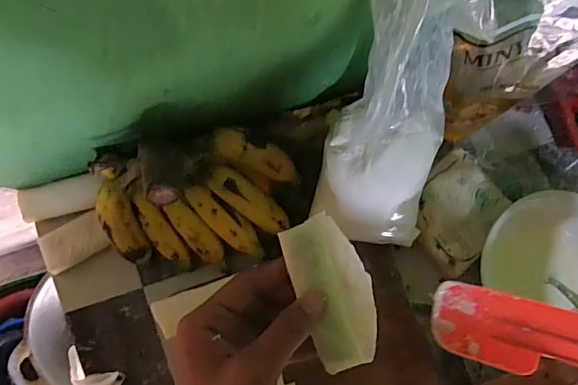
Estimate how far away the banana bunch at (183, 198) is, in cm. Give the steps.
Endpoints: (98, 220), (298, 175)
Actual size ≈ 18.7 cm
Size in pixels = sqrt((298 - 98)^2 + (220 - 175)^2) = 205 px
Focal length ≈ 460 px
Depth = focal length * actual size / size in pixels = 460 * 18.7 / 205 = 42.0 cm
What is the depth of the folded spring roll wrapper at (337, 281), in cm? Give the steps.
Endpoints: (308, 218), (361, 365)
Actual size ≈ 10.4 cm
Size in pixels = sqrt((361 - 308)^2 + (365 - 218)^2) = 156 px
Depth = focal length * actual size / size in pixels = 460 * 10.4 / 156 = 30.7 cm
